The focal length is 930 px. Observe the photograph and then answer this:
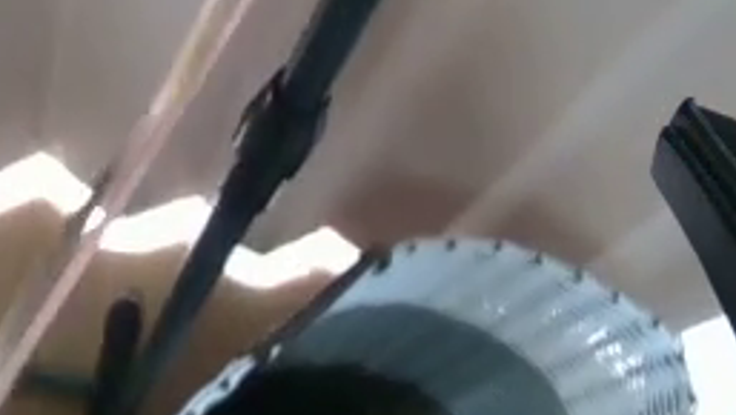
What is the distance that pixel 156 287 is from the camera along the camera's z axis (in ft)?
3.679

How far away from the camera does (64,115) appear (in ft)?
3.550

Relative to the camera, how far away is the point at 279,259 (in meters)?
1.130

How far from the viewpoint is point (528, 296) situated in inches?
35.45

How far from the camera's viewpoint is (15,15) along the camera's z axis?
35.20 inches

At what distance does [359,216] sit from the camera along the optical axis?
1.096m

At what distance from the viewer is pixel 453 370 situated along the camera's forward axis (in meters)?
1.020

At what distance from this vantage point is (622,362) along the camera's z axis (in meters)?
0.883

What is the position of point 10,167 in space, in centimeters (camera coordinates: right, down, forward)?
(-45.3, -5.0, 113.9)

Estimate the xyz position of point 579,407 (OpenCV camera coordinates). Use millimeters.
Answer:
(198, 190, 926)

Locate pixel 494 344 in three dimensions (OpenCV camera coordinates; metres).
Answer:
(0.124, 0.138, 0.971)

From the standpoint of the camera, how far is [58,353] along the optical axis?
42.38 inches
